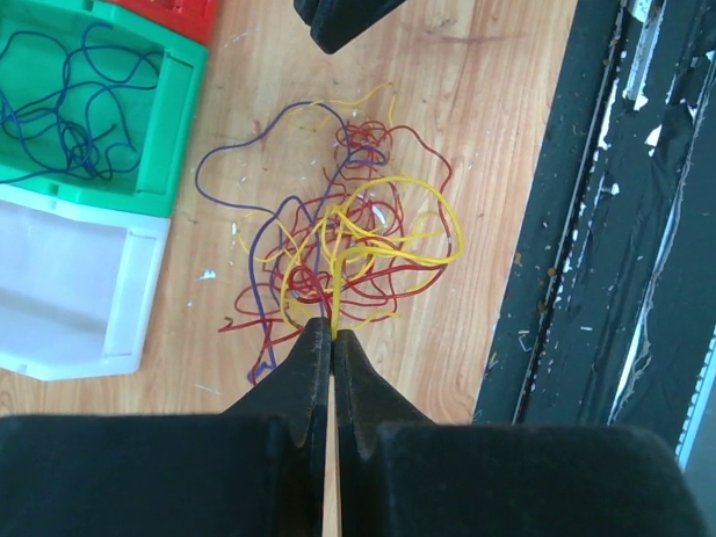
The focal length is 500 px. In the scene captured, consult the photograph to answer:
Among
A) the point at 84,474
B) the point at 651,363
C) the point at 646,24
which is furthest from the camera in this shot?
the point at 651,363

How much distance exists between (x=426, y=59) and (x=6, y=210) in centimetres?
34.6

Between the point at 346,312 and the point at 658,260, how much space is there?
0.766ft

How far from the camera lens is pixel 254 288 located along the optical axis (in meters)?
0.39

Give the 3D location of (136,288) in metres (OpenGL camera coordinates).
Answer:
(-0.159, -0.014, -0.352)

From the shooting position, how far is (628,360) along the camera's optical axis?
0.39 meters

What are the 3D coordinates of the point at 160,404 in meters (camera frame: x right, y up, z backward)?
(-0.163, -0.112, -0.405)

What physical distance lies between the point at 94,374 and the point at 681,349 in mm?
431

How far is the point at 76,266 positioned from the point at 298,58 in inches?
9.37

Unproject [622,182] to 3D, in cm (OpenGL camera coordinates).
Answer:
(19.2, 6.2, -37.2)

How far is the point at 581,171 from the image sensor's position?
0.37 meters

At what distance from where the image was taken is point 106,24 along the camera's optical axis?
298mm

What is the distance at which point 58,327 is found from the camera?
382mm

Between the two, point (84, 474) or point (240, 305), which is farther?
point (240, 305)

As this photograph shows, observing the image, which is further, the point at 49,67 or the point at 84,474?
the point at 49,67

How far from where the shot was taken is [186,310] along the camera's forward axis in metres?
0.39

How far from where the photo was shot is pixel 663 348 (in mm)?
383

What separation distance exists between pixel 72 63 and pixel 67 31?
21 millimetres

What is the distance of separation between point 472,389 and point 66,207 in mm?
316

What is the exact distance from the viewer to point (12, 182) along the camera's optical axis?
0.29m

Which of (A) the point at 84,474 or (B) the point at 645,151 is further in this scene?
(B) the point at 645,151

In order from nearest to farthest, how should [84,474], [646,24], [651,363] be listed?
[84,474] < [646,24] < [651,363]

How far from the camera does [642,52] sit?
1.180 ft
